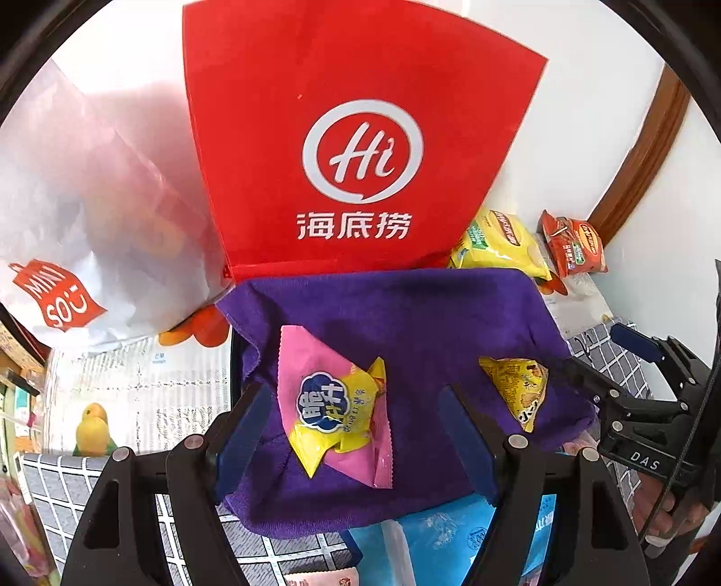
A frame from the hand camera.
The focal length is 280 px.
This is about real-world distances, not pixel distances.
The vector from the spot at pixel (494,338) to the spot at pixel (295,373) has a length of 21.8 cm.
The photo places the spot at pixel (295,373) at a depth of 16.7 cm.
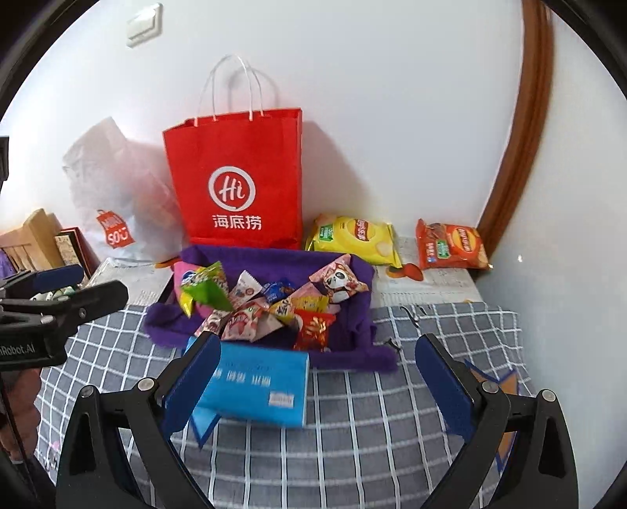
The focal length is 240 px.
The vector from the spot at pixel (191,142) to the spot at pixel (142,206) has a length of 15.8 cm.
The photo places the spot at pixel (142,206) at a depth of 35.2 cm.
